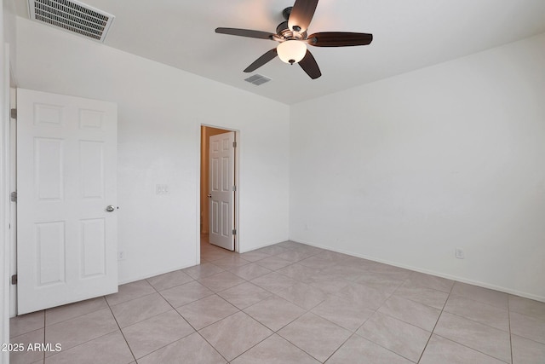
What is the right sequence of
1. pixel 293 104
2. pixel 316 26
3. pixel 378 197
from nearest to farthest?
pixel 316 26 < pixel 378 197 < pixel 293 104

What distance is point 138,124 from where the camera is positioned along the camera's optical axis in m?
3.06

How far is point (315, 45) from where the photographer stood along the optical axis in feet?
7.06

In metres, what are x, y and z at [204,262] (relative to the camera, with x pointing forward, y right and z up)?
(3.73, -1.01, -1.21)

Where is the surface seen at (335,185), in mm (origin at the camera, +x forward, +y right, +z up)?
(4316, 1086, -59)

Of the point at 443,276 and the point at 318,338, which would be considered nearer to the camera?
the point at 318,338

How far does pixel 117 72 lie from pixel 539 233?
4.95 m

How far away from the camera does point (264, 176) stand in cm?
459

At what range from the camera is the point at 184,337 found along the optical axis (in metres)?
2.01

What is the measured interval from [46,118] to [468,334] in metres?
4.19

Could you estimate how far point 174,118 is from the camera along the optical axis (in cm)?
337

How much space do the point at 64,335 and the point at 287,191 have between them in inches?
148

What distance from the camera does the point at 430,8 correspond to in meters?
2.17

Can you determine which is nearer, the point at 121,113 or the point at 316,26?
the point at 316,26

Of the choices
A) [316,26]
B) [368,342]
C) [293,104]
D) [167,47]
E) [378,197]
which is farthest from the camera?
[293,104]

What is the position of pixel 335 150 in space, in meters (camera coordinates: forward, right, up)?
(4.32, 1.09, 0.55)

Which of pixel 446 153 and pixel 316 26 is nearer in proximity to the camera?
pixel 316 26

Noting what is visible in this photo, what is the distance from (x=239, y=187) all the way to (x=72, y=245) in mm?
2302

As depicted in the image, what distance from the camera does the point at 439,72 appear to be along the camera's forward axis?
3188mm

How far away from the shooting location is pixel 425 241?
3.36 m

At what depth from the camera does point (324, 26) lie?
241 centimetres

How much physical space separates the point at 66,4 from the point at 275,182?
3557mm

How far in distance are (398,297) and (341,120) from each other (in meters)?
2.75
